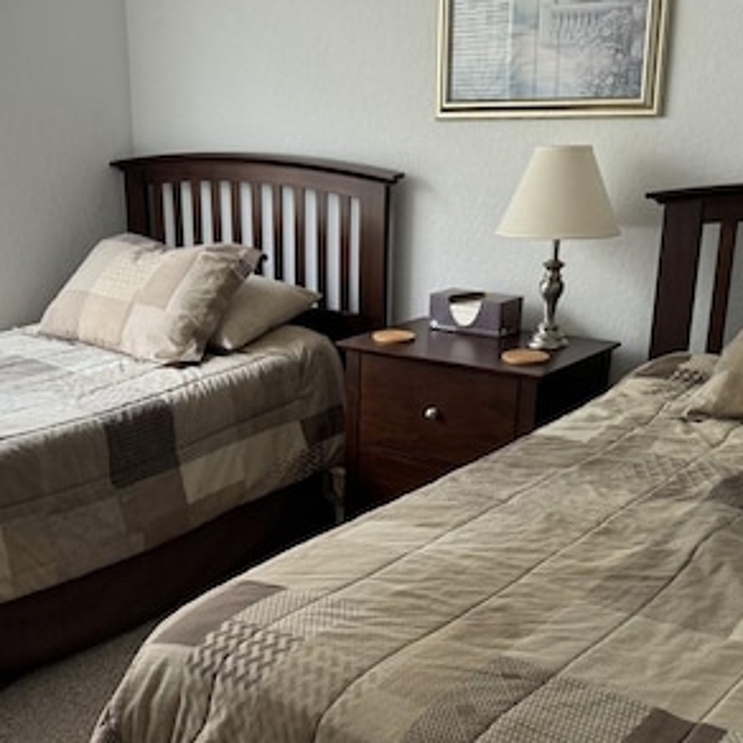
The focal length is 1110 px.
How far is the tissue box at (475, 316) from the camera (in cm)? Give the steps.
Opposite edges: (428, 308), (522, 318)
True span ≈ 25.3 cm
Apparent span = √((522 - 428)² + (318 - 308)²) = 95 px
Distance = focal length · true span / apparent span = 1110 · 25.3 / 95 = 295.6 cm
